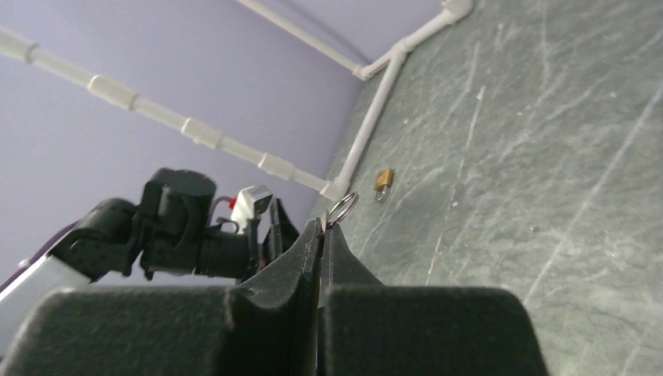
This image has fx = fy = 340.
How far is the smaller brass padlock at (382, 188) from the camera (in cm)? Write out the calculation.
True size ≈ 5.3 cm
Edges: (381, 200), (386, 169)
Apparent size = √((386 - 381)² + (200 - 169)²) = 31 px
Depth = focal length · true size / apparent size = 340 · 5.3 / 31 = 58.1 cm
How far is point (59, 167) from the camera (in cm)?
68.5
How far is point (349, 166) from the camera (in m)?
0.710
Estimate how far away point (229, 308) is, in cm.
3.4
